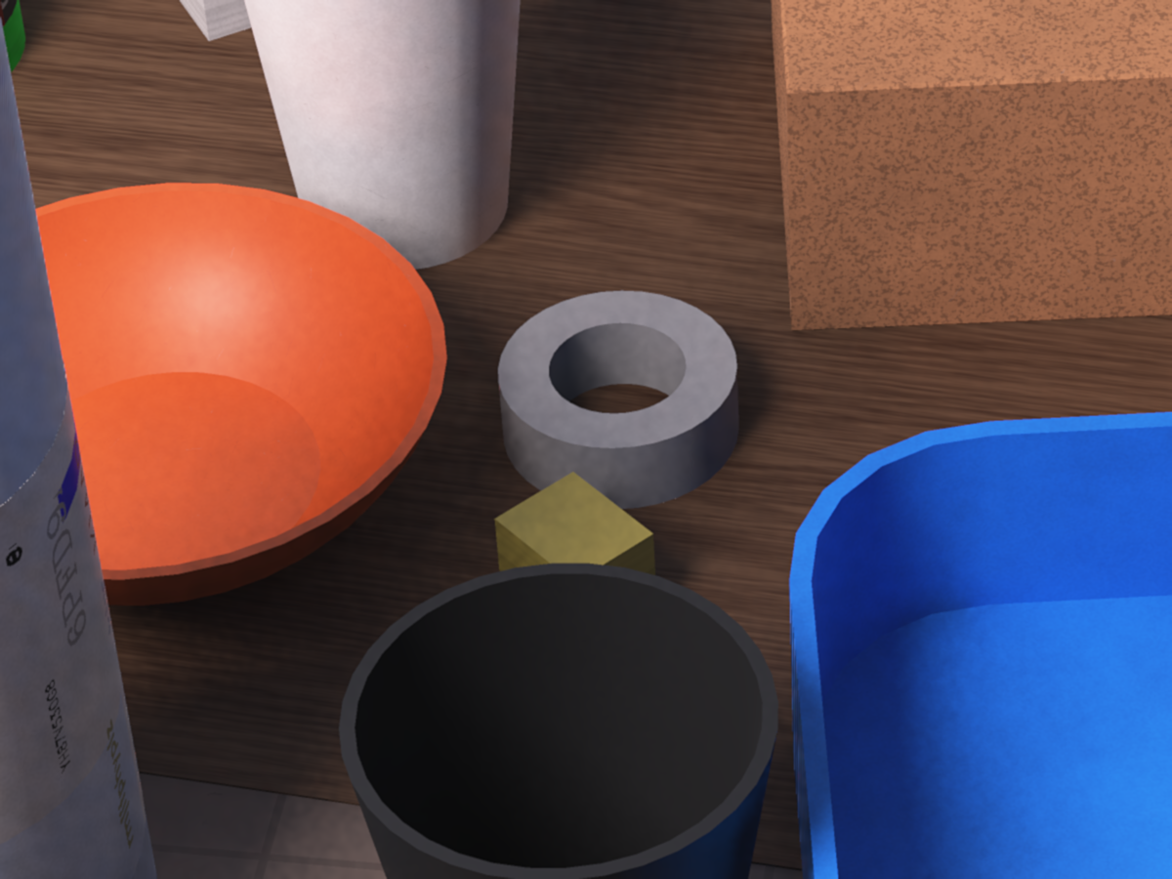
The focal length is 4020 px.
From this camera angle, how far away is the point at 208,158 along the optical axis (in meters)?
1.03

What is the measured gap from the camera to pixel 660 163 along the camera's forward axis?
1019 mm

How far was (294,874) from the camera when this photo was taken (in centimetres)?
84.7

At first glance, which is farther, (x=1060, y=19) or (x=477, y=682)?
(x=1060, y=19)

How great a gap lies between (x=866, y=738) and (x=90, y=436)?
20.7cm

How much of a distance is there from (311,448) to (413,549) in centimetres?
4.0

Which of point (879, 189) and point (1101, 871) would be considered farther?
point (879, 189)

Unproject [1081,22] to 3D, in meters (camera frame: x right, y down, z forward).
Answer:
(0.115, -0.097, 0.933)

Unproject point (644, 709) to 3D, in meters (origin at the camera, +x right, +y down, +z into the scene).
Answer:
(0.012, 0.054, 0.806)

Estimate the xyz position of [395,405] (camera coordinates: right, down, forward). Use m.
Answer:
(-0.044, -0.008, 0.926)

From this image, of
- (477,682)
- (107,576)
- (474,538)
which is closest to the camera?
(477,682)

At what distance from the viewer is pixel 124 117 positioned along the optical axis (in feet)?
3.43

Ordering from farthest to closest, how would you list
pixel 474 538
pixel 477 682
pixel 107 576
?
1. pixel 474 538
2. pixel 107 576
3. pixel 477 682

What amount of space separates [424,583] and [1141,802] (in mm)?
172

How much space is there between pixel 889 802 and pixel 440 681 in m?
0.11

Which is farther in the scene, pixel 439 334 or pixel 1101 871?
pixel 439 334

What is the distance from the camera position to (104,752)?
2.523 ft

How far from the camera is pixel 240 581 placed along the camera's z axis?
2.886 feet

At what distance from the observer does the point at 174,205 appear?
963 millimetres

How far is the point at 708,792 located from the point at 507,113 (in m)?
0.24

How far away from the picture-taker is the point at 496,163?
38.80 inches

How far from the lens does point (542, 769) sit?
81.8cm

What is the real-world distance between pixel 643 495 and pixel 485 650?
0.432 feet
